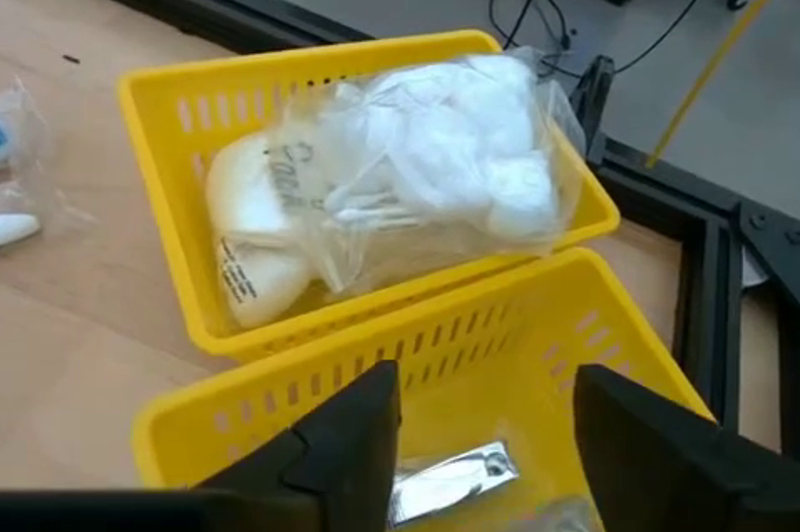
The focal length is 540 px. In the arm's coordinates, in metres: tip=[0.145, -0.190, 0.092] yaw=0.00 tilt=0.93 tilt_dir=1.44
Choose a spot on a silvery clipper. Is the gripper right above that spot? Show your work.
Silvery clipper: pixel (454, 484)
Where the gripper would land: (419, 477)
Gap right in the picture ~ 0.012 m
Gap up in the picture ~ -0.001 m
Picture right, in the arm's axes = (cos(yaw), sin(yaw)) = (cos(0.00), sin(0.00)) = (1.000, 0.000)
Picture up, in the arm's axes = (-sin(yaw), cos(yaw)) = (0.000, 1.000)
Move = gap right * picture right + gap up * picture up = 0.012 * (1.000, 0.000) + (-0.001) * (0.000, 1.000) = (0.012, -0.001) m
Goal = tip + move = (0.145, -0.190) + (0.012, -0.001) = (0.157, -0.191) m
Length of the move = sqrt(0.012**2 + (-0.001)**2) = 0.012 m
Lined up (within 0.02 m)? 0.012 < 0.02, so yes
